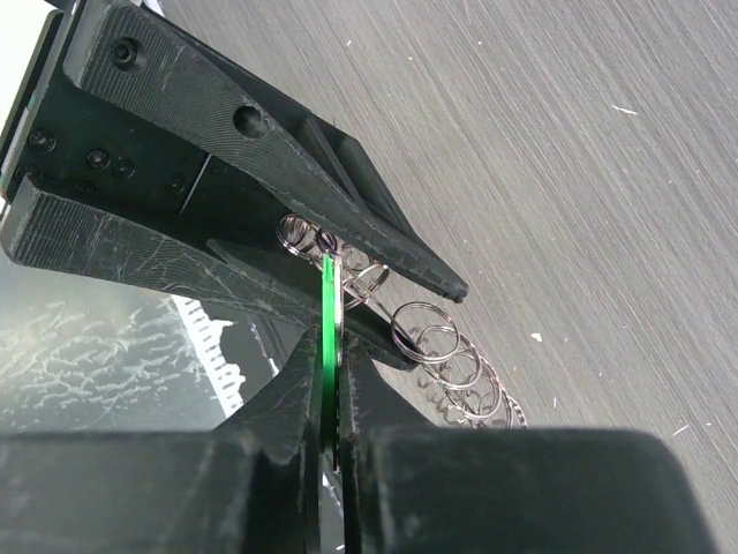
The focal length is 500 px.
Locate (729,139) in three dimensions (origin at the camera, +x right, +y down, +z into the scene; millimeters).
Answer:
(347, -133, 496)

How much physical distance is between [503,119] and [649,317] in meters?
0.242

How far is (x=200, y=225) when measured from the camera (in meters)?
0.163

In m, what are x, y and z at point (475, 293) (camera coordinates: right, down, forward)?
(0.106, 0.017, 0.507)

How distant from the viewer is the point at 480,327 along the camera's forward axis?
504 mm

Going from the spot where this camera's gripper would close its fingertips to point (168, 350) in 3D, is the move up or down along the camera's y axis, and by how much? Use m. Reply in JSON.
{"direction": "down", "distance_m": 0.060}

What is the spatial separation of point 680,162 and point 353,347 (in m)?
0.501

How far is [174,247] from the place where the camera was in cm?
14.2

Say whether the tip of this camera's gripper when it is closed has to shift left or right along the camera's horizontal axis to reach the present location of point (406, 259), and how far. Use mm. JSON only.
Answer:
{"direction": "right", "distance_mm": 22}

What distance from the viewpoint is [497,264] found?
507 mm

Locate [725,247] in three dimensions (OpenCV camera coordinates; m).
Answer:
(0.338, -0.028, 0.487)

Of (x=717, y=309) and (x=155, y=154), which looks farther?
(x=717, y=309)

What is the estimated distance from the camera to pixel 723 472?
0.470 m

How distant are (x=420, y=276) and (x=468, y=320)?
367 millimetres

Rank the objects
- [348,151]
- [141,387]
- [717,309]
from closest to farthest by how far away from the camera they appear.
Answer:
[348,151]
[717,309]
[141,387]

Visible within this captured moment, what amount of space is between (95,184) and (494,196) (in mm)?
430

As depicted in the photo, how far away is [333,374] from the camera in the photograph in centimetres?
10.6

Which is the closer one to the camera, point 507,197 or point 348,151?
point 348,151

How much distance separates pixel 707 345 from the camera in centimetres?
48.1

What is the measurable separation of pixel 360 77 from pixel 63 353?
1.477 feet

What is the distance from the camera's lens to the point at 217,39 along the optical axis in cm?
56.1

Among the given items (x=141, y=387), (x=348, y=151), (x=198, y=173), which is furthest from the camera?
(x=141, y=387)

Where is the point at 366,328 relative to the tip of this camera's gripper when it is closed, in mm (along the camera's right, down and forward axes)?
(10, -3, 12)

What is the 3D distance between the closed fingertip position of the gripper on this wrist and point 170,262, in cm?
5.4

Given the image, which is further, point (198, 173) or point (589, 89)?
point (589, 89)

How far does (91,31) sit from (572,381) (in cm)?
48.6

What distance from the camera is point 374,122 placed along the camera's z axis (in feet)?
1.750
